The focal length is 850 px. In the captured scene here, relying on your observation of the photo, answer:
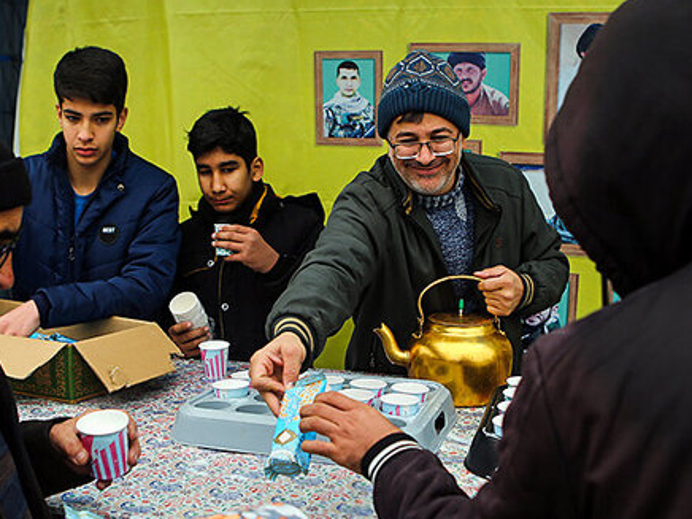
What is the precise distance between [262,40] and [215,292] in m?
1.51

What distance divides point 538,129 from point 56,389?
8.77 feet

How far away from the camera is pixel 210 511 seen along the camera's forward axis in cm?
202

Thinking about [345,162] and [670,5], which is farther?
[345,162]

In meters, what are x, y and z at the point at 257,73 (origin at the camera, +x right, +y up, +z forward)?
(-0.47, 0.99, 4.57)

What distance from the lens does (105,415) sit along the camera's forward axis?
1980mm

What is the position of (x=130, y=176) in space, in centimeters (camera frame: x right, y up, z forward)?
(-90, 34, 351)

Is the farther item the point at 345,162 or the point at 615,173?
the point at 345,162

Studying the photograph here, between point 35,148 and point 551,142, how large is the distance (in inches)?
169

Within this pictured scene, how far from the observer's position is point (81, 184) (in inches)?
137

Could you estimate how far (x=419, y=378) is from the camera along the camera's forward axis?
107 inches

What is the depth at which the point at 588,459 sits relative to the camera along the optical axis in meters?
1.05

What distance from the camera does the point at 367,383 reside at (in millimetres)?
2583

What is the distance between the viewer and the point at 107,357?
2734mm

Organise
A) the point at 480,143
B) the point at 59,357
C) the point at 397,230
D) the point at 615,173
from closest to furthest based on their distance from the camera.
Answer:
1. the point at 615,173
2. the point at 59,357
3. the point at 397,230
4. the point at 480,143

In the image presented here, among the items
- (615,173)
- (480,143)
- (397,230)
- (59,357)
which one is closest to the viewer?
(615,173)

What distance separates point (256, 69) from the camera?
180 inches

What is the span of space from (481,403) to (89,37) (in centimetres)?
329

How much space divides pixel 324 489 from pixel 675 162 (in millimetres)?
1422

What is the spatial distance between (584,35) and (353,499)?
2.82 metres

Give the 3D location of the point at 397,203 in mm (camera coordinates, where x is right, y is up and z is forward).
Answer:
(187, 204, 3204)

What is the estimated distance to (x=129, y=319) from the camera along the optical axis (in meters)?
3.10
